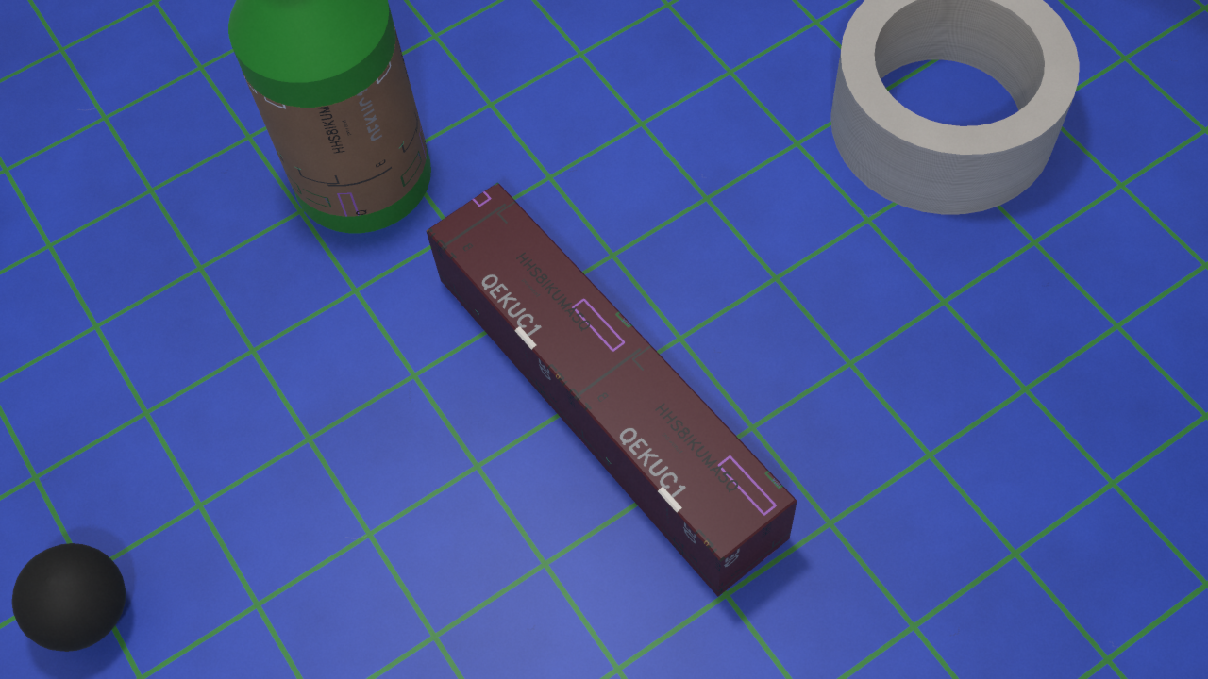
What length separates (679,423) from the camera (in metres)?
0.569

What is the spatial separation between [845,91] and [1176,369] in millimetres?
190

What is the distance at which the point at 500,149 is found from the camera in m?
0.691

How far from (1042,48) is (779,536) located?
25.7cm

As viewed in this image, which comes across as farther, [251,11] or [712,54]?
[712,54]

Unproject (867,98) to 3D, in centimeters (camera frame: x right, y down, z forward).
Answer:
(11.8, -10.8, 63.6)

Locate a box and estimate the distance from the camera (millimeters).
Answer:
(612, 389), 577 millimeters

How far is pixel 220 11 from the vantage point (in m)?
0.740

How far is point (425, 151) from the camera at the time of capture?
670 millimetres

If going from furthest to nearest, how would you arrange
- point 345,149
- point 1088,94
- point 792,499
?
point 1088,94 > point 345,149 > point 792,499

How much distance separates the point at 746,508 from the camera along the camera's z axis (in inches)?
21.68

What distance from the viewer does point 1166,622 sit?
568 mm

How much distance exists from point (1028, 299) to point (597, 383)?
20.5cm

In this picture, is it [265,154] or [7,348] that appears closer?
[7,348]

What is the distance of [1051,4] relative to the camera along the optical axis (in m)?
0.717

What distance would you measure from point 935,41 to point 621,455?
275 mm

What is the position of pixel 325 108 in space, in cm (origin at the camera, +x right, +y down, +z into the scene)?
(-11.5, -9.5, 58.7)

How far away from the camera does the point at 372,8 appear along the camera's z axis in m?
0.578
